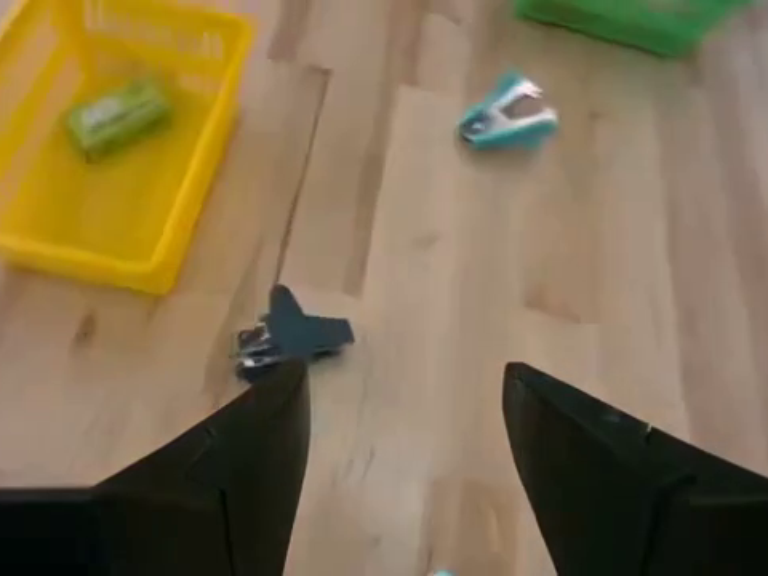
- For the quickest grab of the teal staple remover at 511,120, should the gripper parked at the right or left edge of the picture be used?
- Right.
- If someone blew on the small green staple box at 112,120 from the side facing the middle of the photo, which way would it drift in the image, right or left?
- Left.
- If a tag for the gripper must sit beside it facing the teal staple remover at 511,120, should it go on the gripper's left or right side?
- Right.
